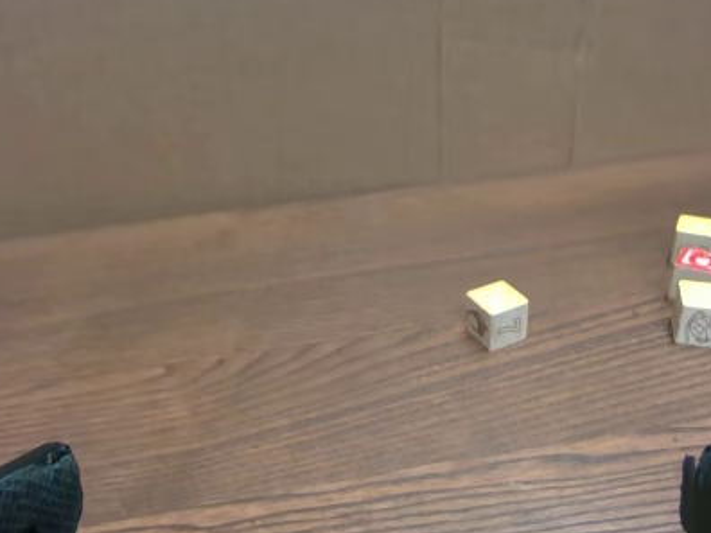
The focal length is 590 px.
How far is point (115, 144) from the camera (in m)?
0.579
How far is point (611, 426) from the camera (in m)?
0.319
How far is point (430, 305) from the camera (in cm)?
43.2
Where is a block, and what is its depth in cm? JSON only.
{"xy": [494, 302], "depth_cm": 37.7}
